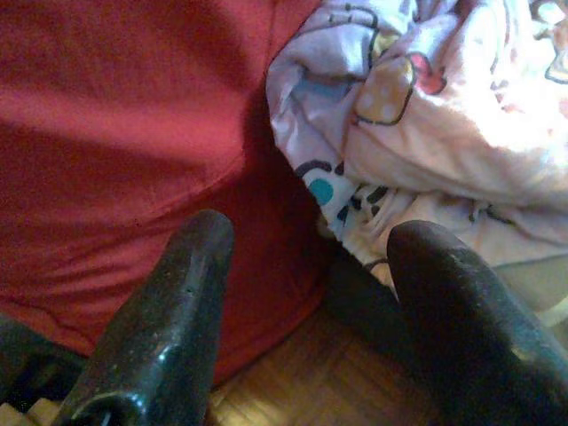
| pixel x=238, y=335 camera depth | 566 mm |
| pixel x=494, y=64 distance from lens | 333 mm |
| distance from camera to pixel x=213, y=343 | 78 mm |
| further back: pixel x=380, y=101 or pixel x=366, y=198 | pixel x=366, y=198 |
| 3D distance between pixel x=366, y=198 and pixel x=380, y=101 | 97 mm |
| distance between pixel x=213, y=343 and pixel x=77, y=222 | 206 mm |
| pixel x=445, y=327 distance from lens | 73 mm |
